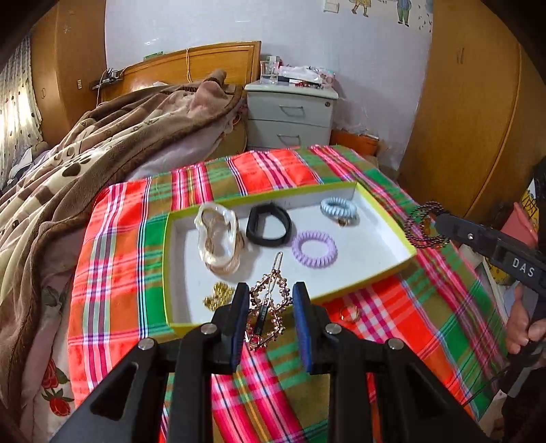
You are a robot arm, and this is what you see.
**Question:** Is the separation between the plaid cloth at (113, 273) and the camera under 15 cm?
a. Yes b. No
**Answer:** b

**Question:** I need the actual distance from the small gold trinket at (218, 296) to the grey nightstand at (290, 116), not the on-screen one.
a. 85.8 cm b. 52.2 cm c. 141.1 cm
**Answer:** a

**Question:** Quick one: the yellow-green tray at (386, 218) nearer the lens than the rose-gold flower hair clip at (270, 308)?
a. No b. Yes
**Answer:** a

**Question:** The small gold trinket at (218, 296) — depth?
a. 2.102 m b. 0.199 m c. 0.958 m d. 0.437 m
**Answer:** b

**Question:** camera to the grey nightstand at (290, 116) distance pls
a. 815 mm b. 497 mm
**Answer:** a

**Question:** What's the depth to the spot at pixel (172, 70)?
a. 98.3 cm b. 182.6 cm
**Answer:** a

